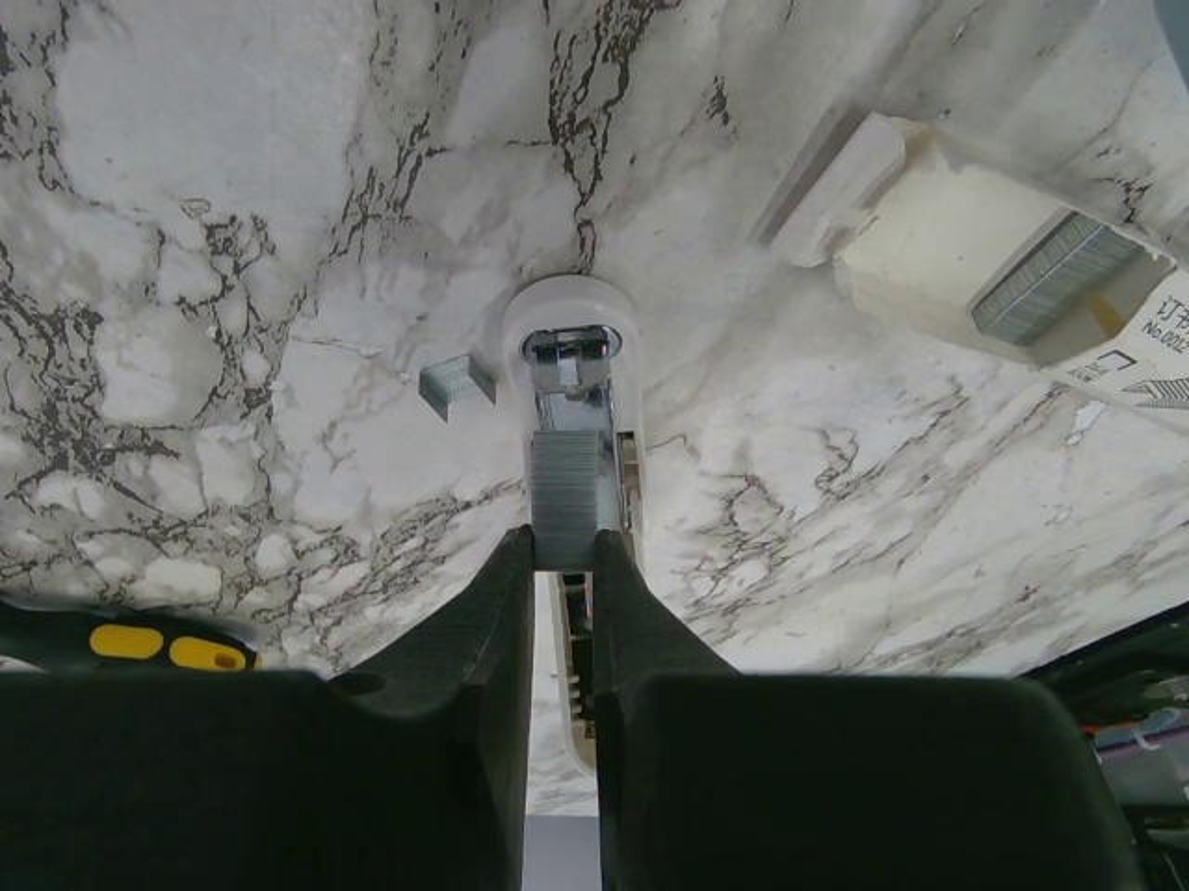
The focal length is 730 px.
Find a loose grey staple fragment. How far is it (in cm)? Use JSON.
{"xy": [452, 383], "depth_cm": 15.9}
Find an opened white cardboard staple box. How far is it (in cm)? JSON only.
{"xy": [927, 234], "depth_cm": 13.7}
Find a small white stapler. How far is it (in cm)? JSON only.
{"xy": [571, 297], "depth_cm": 13.5}
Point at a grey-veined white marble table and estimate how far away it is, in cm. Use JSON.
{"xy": [223, 223], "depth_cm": 12.4}
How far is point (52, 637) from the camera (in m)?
0.22
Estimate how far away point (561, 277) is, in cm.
13.8
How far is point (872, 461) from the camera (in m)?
0.20
